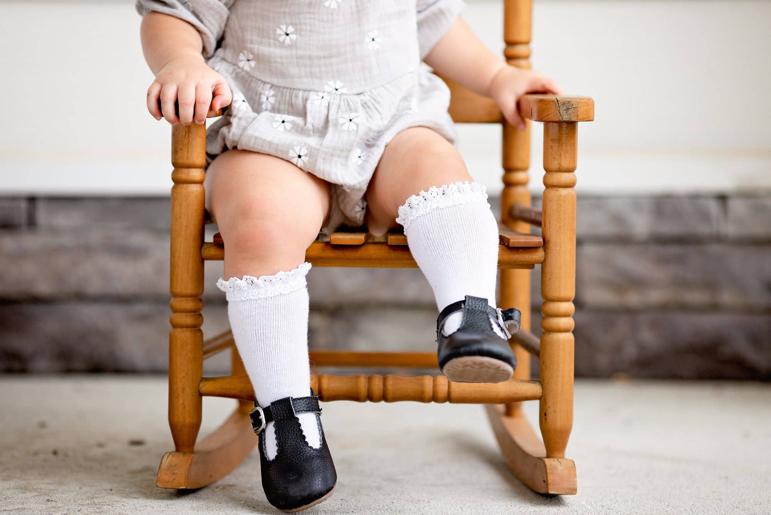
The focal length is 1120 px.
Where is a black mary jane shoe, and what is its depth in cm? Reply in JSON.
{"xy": [477, 343], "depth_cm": 89.3}
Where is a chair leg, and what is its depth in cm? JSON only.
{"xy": [554, 324], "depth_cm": 101.7}
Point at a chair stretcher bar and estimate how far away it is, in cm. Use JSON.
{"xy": [388, 390], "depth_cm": 101.8}
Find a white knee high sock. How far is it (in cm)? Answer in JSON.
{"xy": [273, 341], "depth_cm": 95.5}
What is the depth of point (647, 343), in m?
1.518
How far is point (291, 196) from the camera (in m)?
0.988
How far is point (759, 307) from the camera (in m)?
1.493
